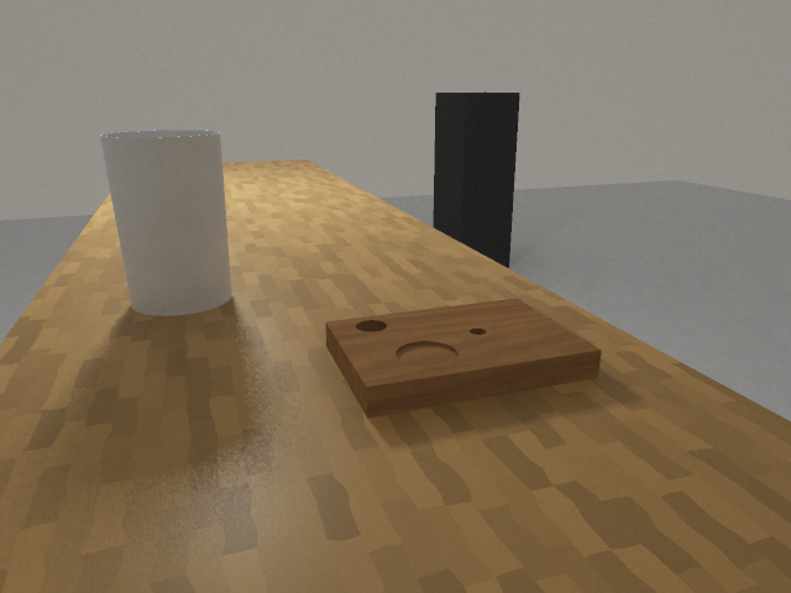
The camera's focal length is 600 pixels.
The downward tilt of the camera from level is 19 deg.
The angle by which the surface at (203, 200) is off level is 89 deg.
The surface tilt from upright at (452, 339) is 89 deg.
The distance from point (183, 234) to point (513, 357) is 311 mm.
